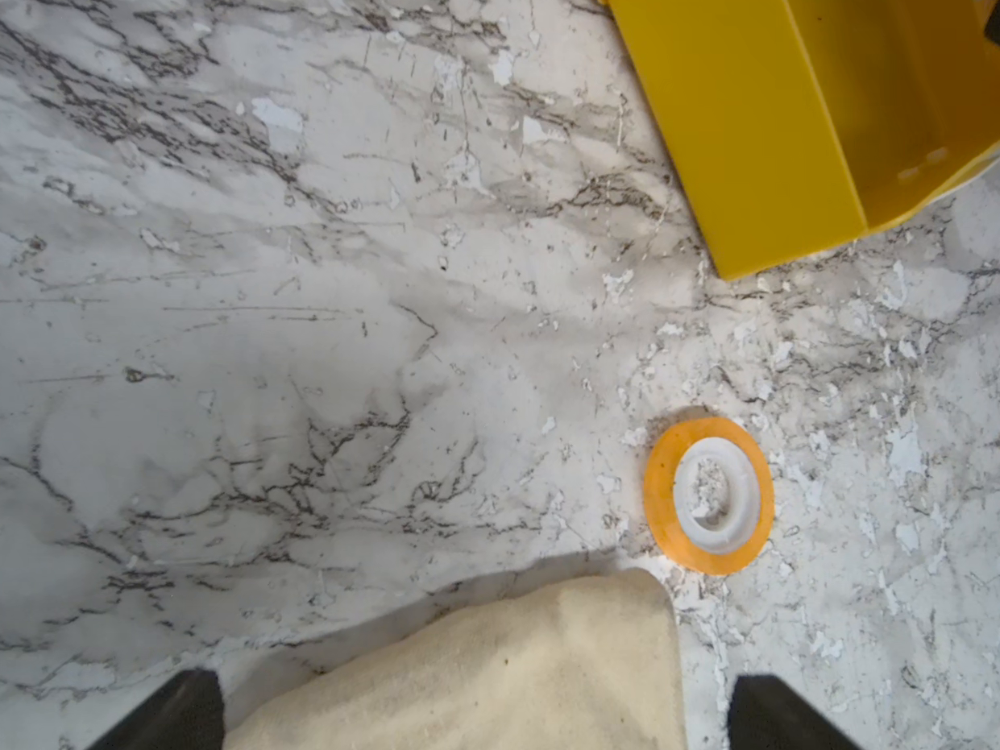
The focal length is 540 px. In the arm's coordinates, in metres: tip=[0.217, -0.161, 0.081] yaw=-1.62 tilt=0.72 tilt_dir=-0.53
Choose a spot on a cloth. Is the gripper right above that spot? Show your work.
Cloth: pixel (446, 735)
Going straight down, the gripper lands at: (381, 611)
Error right in the picture ≈ 0.018 m
Error up in the picture ≈ -0.032 m
Picture right, in the arm's axes = (cos(yaw), sin(yaw)) = (cos(-1.62), sin(-1.62)) = (-0.049, -0.999)
Picture up, in the arm's axes = (-sin(yaw), cos(yaw)) = (0.999, -0.049)
Move = error right × picture right + error up × picture up = 0.018 × (-0.049, -0.999) + (-0.032) × (0.999, -0.049) = (-0.033, -0.016) m
New position = tip + move = (0.217, -0.161) + (-0.033, -0.016) = (0.184, -0.177) m
Distance to move = √((-0.033)² + (-0.016)²) = 0.037 m
Lined up (within 0.02 m)? 0.037 ≥ 0.02, so no
